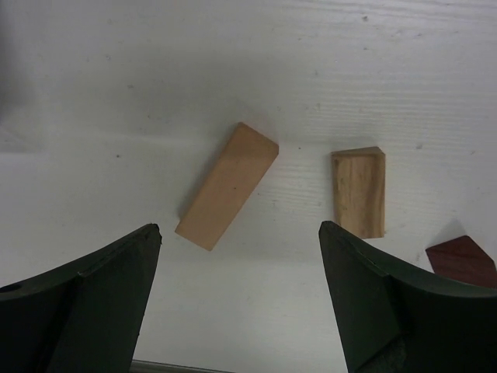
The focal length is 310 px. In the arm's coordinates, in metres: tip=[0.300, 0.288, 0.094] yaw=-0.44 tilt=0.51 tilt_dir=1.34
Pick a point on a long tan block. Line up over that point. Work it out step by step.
Long tan block: pixel (227, 186)
Where the gripper would land: (250, 190)
Gap right in the picture ≈ -0.015 m
Gap up in the picture ≈ 0.002 m
Picture right, in the arm's axes = (cos(yaw), sin(yaw)) = (cos(-0.44), sin(-0.44)) = (0.905, -0.426)
Picture up, in the arm's axes = (-sin(yaw), cos(yaw)) = (0.426, 0.905)
Move = gap right · picture right + gap up · picture up = -0.015 · (0.905, -0.426) + 0.002 · (0.426, 0.905) = (-0.013, 0.008) m
Target = tip + move = (0.300, 0.288) + (-0.013, 0.008) = (0.287, 0.296) m
Length of the move = √((-0.013)² + 0.008²) = 0.015 m
Lined up to begin with (within 0.02 m)? 0.015 < 0.02, so yes
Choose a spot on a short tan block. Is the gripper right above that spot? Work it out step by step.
Short tan block: pixel (359, 192)
Where the gripper would land: (250, 190)
Gap right in the picture ≈ 0.067 m
Gap up in the picture ≈ 0.001 m
Picture right, in the arm's axes = (cos(yaw), sin(yaw)) = (cos(-0.44), sin(-0.44)) = (0.905, -0.426)
Picture up, in the arm's axes = (-sin(yaw), cos(yaw)) = (0.426, 0.905)
Move = gap right · picture right + gap up · picture up = 0.067 · (0.905, -0.426) + 0.001 · (0.426, 0.905) = (0.061, -0.028) m
Target = tip + move = (0.300, 0.288) + (0.061, -0.028) = (0.361, 0.260) m
Length of the move = √(0.061² + (-0.028)²) = 0.067 m
Lined up (within 0.02 m)? 0.067 ≥ 0.02, so no
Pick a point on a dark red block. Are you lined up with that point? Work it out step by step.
Dark red block: pixel (465, 260)
Where the gripper would land: (250, 190)
Gap right in the picture ≈ 0.141 m
Gap up in the picture ≈ -0.046 m
Picture right, in the arm's axes = (cos(yaw), sin(yaw)) = (cos(-0.44), sin(-0.44)) = (0.905, -0.426)
Picture up, in the arm's axes = (-sin(yaw), cos(yaw)) = (0.426, 0.905)
Move = gap right · picture right + gap up · picture up = 0.141 · (0.905, -0.426) + (-0.046) · (0.426, 0.905) = (0.108, -0.102) m
Target = tip + move = (0.300, 0.288) + (0.108, -0.102) = (0.408, 0.186) m
Length of the move = √(0.108² + (-0.102)²) = 0.149 m
Lined up (within 0.02 m)? 0.149 ≥ 0.02, so no
